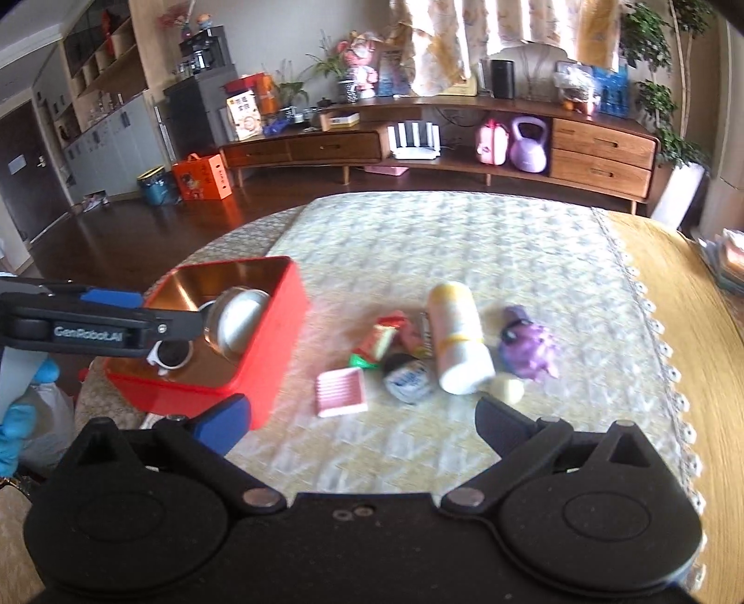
in this photo, which way does the dark small bottle at [407, 377] have to slide to end up at the purple toy: right or left? -> right
Is the pink square dish at [341, 391] narrow enough to go between the gripper's fingers at their full opening of 2 centimetres? Reply YES or NO. -> NO
Is the white cylinder bottle at [458, 344] over 10 centimetres across? Reply YES or NO. -> NO
With respect to the image's vertical axis, is the white cylinder bottle at [458, 344] displaced down or up from the quilted cloth at [442, 242]? -> down
To get the quilted cloth at [442, 242] over to the dark small bottle at [407, 377], would it have to move closer to the camera or farther from the camera? -> closer
With respect to the white cylinder bottle at [458, 344], is the pink square dish at [341, 391] on the right or the left as seen in the photo? -> left
Within the camera frame, is the quilted cloth at [442, 242] situated up or down from the dark small bottle at [407, 377]? -> up
